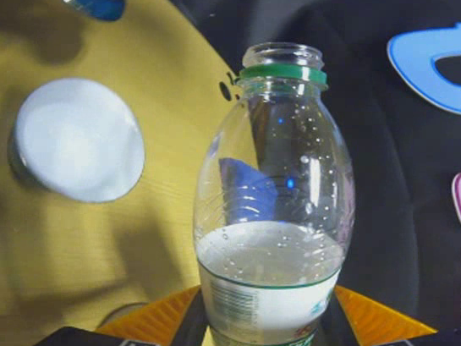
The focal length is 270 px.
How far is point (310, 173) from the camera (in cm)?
9.1
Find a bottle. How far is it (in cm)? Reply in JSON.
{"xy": [273, 214], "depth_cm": 9.2}
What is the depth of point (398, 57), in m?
0.434
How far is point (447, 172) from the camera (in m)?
0.403
